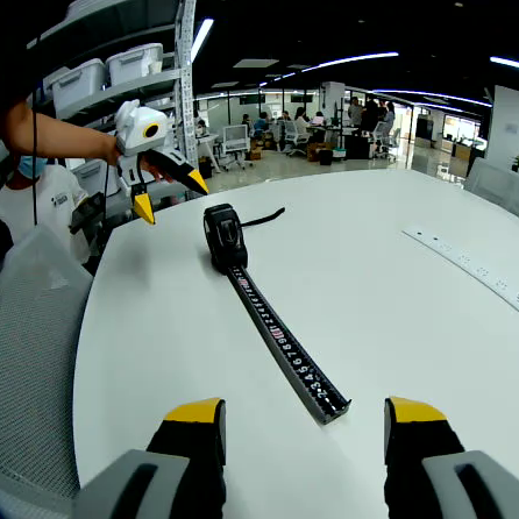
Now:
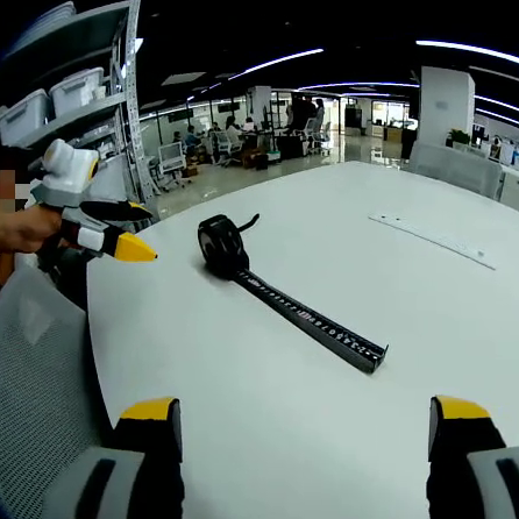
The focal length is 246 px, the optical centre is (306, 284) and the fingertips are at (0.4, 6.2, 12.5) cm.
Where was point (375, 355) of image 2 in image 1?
[334, 407]
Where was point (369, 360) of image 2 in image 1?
[323, 410]
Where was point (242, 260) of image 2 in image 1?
[239, 255]
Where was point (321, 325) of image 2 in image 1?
[289, 350]
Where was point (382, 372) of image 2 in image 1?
[337, 426]
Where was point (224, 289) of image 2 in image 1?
[215, 283]
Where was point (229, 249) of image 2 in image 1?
[224, 242]
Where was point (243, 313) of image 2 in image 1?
[223, 314]
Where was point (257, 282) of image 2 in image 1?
[247, 282]
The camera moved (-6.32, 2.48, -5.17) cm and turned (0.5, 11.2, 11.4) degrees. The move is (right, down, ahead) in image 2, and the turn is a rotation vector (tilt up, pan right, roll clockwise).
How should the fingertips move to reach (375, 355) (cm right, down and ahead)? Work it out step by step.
Same point in image 1: (334, 407)
Lens distortion: large, but it mostly cancels out here
With the camera's turn undone = (334, 407) rotated by (-0.5, -11.2, -11.4) degrees = (310, 405)
Disparity in x = 310 − 375 = -65 px
Pixels from centre = 310 − 306 = 4 px
Depth = (focal length × move right − pixels from centre × move ahead) / disparity = (246 × (-6.32) − 4 × (-5.17)) / (-65) = (-1554.72 − (-20.68)) / (-65) = -1534.04 / (-65) = 23.6 cm
Right of the camera ≈ 7.0 cm
Down from the camera ≈ 7.2 cm
Offset = (right, down, depth) − fingertips = (7.0, 7.2, 23.6) − (0.4, 6.2, 12.5) = (6.6, 1.0, 11.1) cm
Is that point where the fingertips would close? no
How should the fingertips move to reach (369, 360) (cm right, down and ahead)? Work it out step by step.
Same point in image 1: (323, 410)
Lens distortion: large, but it mostly cancels out here
With the camera's turn undone = (323, 410) rotated by (-0.5, -11.2, -11.4) degrees = (300, 411)
Disparity in x = 300 − 369 = -69 px
Pixels from centre = 300 − 306 = -6 px
Depth = (focal length × move right − pixels from centre × move ahead) / disparity = (246 × (-6.32) − (-6) × (-5.17)) / (-69) = (-1554.72 − 31.02) / (-69) = -1585.74 / (-69) = 23.0 cm
Right of the camera ≈ 6.2 cm
Down from the camera ≈ 7.4 cm
Offset = (right, down, depth) − fingertips = (6.2, 7.4, 23.0) − (0.4, 6.2, 12.5) = (5.8, 1.2, 10.5) cm
Is that point where the fingertips would close? no
